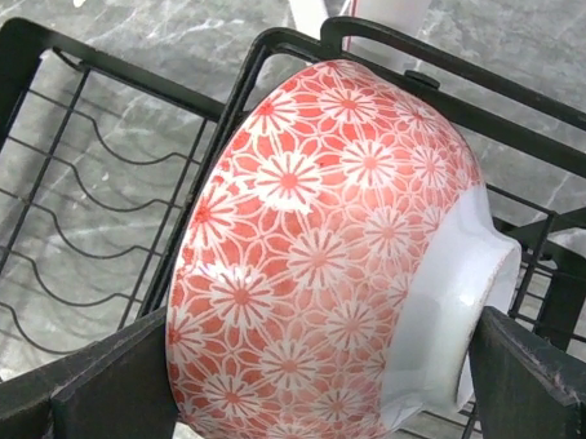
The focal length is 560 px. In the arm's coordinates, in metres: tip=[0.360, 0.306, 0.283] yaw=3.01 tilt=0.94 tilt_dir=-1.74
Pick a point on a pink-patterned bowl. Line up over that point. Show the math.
Pink-patterned bowl: at (343, 264)
Where the gripper would land: (330, 315)
Offset right in the image ≈ 0.003 m
Offset up in the image ≈ 0.011 m
Image right, in the arm's axes = (cos(yaw), sin(yaw)) = (cos(3.01), sin(3.01)) = (-0.991, 0.131)
Image up, in the arm's axes = (-sin(yaw), cos(yaw)) = (-0.131, -0.991)
Move = offset right × image right + offset up × image up = 0.003 × (-0.991, 0.131) + 0.011 × (-0.131, -0.991) = (-0.004, -0.011) m
Goal = tip + move = (0.360, 0.306) + (-0.004, -0.011) = (0.356, 0.295) m
Distance to move = √((-0.004)² + (-0.011)²) = 0.012 m
Lined up to begin with (within 0.02 m)? 0.012 < 0.02, so yes
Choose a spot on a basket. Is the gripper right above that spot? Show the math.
Basket: at (35, 257)
Where the gripper would land: (330, 315)
Offset right in the image ≈ -0.215 m
Offset up in the image ≈ 0.028 m
Image right, in the arm's axes = (cos(yaw), sin(yaw)) = (cos(3.01), sin(3.01)) = (-0.991, 0.131)
Image up, in the arm's axes = (-sin(yaw), cos(yaw)) = (-0.131, -0.991)
Move = offset right × image right + offset up × image up = -0.215 × (-0.991, 0.131) + 0.028 × (-0.131, -0.991) = (0.209, -0.056) m
Goal = tip + move = (0.360, 0.306) + (0.209, -0.056) = (0.569, 0.250) m
Distance to move = √(0.209² + (-0.056)²) = 0.216 m
Lined up (within 0.02 m)? 0.216 ≥ 0.02, so no
